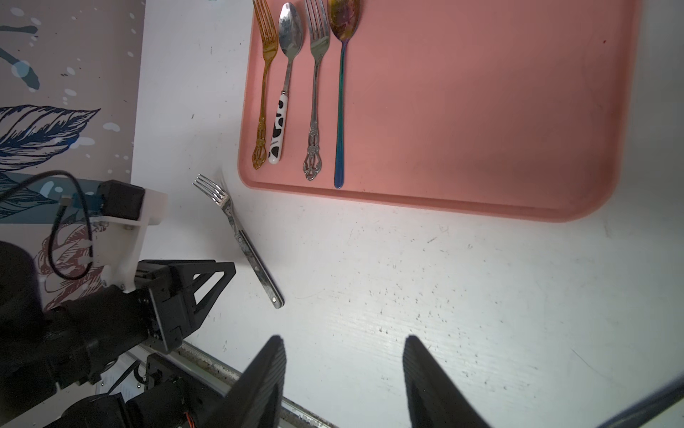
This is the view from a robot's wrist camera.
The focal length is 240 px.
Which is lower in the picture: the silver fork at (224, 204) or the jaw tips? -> The jaw tips.
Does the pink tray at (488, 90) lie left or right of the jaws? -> Right.
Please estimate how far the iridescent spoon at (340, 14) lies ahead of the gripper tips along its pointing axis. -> 266 millimetres.
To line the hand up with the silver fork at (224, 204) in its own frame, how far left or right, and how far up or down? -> Left by 178 millimetres, down by 62 millimetres.
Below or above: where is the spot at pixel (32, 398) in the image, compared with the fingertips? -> Below.
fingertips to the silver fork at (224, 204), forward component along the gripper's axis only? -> 259 millimetres.
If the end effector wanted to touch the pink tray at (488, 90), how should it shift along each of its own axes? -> Right by 127 millimetres, up by 83 millimetres, forward by 173 millimetres.
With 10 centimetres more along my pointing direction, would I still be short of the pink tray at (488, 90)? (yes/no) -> Yes.
